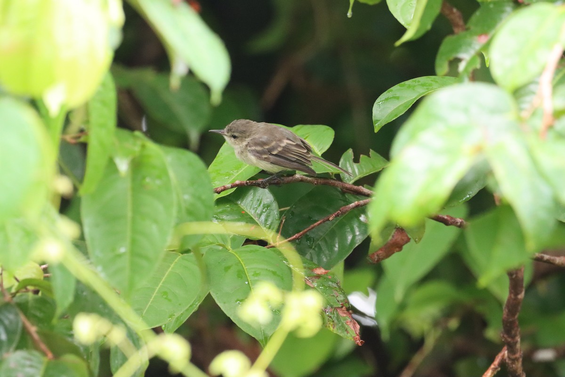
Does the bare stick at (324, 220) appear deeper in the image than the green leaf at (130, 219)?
Yes.
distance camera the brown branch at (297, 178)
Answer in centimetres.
75.5 cm or so.
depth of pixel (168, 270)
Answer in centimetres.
About 65.7 cm.
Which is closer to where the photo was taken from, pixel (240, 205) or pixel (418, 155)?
Pixel (418, 155), by the look of it.
